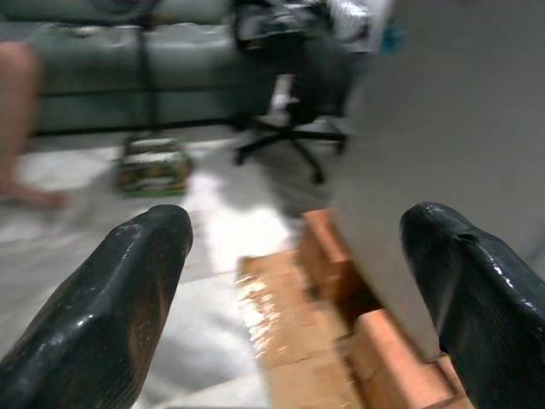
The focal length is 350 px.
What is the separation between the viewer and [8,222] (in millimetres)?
1015

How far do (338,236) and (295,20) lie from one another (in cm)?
65.1

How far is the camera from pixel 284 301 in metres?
0.93

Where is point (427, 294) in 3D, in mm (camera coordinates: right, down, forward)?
(39, 23, 88)

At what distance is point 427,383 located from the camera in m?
0.62

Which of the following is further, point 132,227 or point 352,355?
point 352,355

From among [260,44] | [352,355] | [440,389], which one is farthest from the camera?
[260,44]

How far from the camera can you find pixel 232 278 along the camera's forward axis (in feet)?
3.17

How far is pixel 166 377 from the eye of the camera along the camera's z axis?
758mm

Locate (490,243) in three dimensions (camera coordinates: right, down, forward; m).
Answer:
(0.045, 0.008, 0.073)

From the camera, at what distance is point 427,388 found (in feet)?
2.01

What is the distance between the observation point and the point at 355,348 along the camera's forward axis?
76.7 centimetres

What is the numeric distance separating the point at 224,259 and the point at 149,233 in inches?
37.69

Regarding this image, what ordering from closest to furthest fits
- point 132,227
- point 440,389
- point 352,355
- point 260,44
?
point 132,227 < point 440,389 < point 352,355 < point 260,44

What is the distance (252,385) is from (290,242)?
44.6 cm

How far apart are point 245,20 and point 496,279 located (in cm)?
114.7

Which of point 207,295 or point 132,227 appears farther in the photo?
point 207,295

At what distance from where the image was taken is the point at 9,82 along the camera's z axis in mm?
891

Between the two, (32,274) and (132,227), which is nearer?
(132,227)

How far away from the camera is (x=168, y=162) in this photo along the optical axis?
1.11m

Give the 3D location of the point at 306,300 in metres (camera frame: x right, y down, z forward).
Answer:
(0.083, 0.263, 0.935)

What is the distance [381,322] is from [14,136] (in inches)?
42.14

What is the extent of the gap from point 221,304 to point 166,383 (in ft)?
0.73
